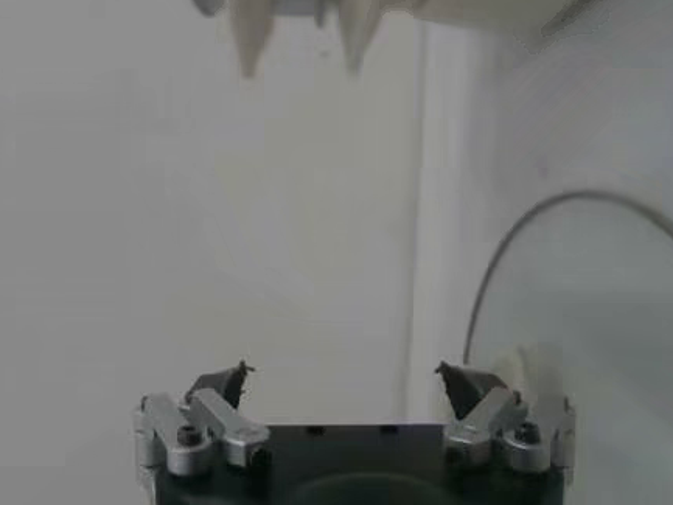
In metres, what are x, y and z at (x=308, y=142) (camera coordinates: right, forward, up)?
(-0.035, 0.632, 0.136)

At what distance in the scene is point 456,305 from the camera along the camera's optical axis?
0.465 metres

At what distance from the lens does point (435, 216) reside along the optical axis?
534 mm

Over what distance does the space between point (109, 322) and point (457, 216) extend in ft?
1.387

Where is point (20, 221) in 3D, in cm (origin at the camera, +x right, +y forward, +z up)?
(-37.5, 58.9, 3.7)

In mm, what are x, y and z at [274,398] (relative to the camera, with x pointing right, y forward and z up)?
(-78, 632, -182)

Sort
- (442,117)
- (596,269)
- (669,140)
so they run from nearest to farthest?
(669,140) < (596,269) < (442,117)

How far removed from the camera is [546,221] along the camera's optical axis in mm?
312

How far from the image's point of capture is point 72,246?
598 millimetres

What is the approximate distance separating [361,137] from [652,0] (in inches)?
16.65

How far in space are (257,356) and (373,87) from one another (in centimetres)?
36.3

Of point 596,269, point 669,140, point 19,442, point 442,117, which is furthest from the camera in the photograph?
point 19,442

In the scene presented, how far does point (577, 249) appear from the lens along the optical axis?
0.910 feet

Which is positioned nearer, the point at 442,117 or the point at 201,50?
the point at 442,117

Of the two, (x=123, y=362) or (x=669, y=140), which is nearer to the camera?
(x=669, y=140)

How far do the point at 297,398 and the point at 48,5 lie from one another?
55.9 centimetres

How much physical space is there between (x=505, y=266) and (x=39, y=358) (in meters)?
0.540

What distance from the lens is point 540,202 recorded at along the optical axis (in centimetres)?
32.3

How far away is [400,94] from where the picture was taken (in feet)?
2.109

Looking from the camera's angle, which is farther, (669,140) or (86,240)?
(86,240)

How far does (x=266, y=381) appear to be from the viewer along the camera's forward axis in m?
0.631

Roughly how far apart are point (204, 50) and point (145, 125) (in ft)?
0.377

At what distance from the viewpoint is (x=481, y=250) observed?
415 millimetres
